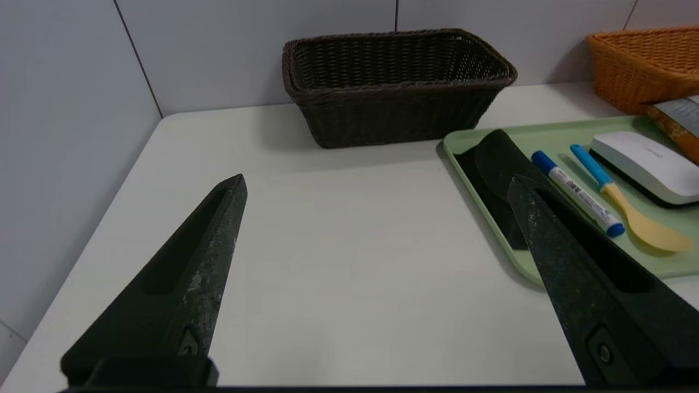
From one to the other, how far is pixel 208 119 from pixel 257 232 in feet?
0.952

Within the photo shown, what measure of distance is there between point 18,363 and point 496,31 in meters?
0.717

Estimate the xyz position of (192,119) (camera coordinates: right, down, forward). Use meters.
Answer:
(-0.258, -0.125, 0.588)

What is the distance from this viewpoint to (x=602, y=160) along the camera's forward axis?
0.450m

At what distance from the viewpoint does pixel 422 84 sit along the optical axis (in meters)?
0.418

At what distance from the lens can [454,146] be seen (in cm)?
48.6

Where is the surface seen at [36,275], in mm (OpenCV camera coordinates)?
(-290, 76, 327)

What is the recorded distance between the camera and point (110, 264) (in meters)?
0.358

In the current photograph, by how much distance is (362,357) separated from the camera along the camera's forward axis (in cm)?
27.6

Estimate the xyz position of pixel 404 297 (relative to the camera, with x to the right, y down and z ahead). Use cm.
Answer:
(5.3, 9.2, 31.5)

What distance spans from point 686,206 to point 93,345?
0.529m

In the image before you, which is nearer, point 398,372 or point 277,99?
point 398,372

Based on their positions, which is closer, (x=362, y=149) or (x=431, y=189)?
(x=431, y=189)

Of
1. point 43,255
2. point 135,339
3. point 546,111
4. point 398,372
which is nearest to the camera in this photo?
point 135,339

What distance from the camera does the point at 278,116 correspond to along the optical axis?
1.908ft

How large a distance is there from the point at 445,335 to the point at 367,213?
0.517ft

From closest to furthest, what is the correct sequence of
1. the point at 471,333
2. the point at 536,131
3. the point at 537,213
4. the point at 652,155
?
the point at 537,213, the point at 471,333, the point at 652,155, the point at 536,131

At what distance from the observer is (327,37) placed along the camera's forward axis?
1.781ft

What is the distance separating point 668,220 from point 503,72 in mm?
245

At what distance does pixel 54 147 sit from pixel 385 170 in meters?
0.366

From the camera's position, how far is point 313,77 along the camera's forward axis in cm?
56.7

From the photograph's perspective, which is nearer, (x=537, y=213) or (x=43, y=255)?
(x=537, y=213)

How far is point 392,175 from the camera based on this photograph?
1.472ft
